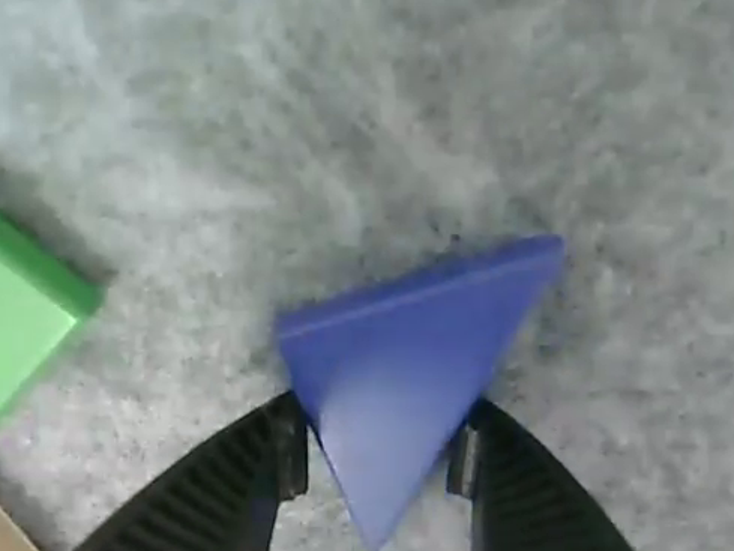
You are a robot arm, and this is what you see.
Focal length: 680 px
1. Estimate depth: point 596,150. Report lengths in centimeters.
Around 9.9 centimeters.
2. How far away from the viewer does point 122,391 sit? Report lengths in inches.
Around 4.7 inches.
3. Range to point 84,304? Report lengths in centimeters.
Around 10.8 centimeters.
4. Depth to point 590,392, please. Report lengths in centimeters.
Around 11.7 centimeters.
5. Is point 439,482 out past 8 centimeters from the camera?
Yes.
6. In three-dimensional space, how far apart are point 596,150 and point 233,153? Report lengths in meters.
Around 0.052 meters.
